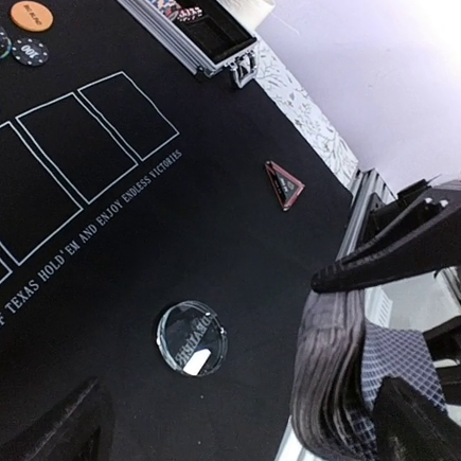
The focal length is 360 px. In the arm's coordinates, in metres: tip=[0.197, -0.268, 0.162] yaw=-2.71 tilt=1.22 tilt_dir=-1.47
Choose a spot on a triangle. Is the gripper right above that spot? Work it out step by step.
Triangle: at (286, 184)
Going straight down, the gripper lands at: (77, 412)
Offset right in the picture: about 0.200 m
Offset up in the picture: about 0.298 m
Picture right, in the arm's axes = (cos(yaw), sin(yaw)) = (cos(-2.71), sin(-2.71)) = (-0.908, -0.418)
Picture up, in the arm's axes = (-sin(yaw), cos(yaw)) = (0.418, -0.908)
Move = offset right * picture right + offset up * picture up = 0.200 * (-0.908, -0.418) + 0.298 * (0.418, -0.908) = (-0.057, -0.354) m
Target = tip + move = (0.197, -0.268) + (-0.057, -0.354) = (0.140, -0.622) m
Distance to move = sqrt((-0.057)^2 + (-0.354)^2) = 0.359 m
Lined up (within 0.02 m)? 0.359 >= 0.02, so no
